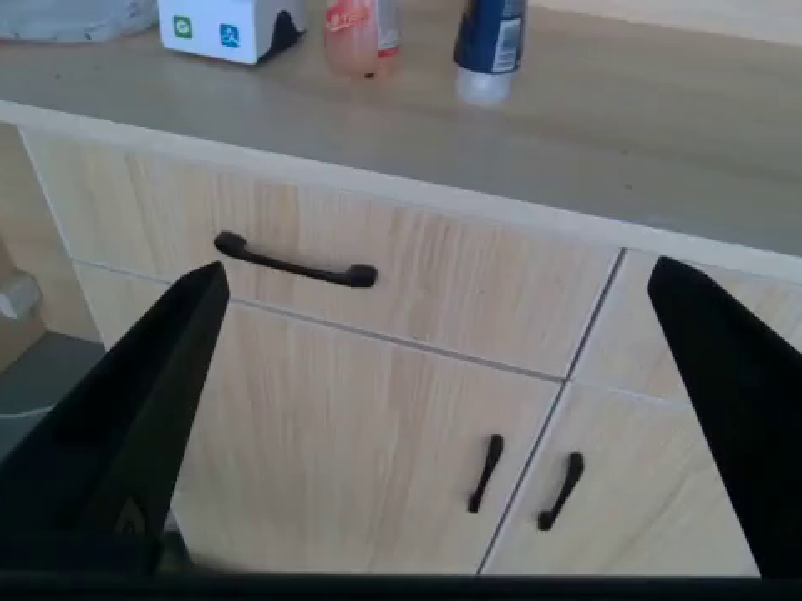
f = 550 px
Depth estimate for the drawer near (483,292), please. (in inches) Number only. 16.2
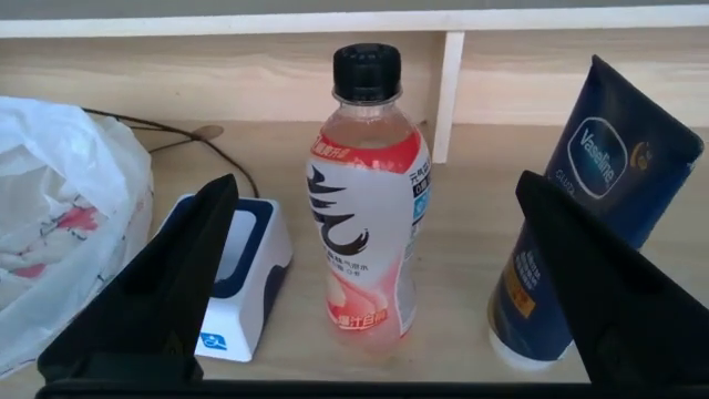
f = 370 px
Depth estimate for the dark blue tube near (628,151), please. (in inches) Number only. 5.9
